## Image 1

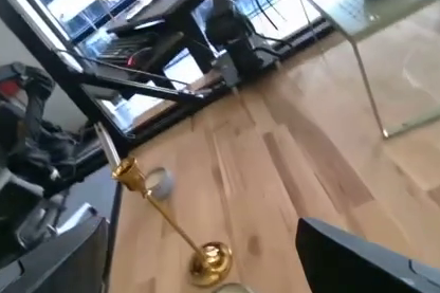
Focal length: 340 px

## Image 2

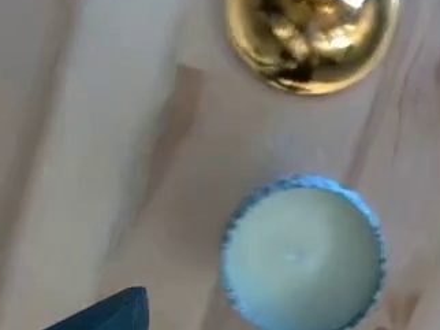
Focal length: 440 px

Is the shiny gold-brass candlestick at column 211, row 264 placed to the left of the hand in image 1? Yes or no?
No
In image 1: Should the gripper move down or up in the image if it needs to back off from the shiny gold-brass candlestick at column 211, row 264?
Up
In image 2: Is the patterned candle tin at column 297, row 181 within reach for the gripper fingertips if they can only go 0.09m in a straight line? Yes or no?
Yes
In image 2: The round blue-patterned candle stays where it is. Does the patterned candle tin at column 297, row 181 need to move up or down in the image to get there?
Down
